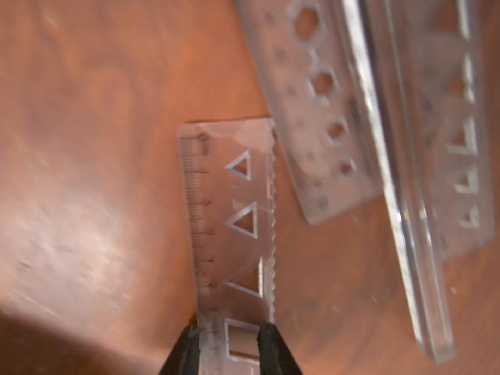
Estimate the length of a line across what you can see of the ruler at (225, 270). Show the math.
Physical size ≈ 3.1 cm
Endpoints: (192, 271), (273, 269)
Size in the image = √((273 − 192)² + (271 − 269)²) = 81 px
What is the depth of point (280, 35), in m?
0.072
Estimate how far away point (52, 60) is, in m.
0.066
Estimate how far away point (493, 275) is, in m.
0.111
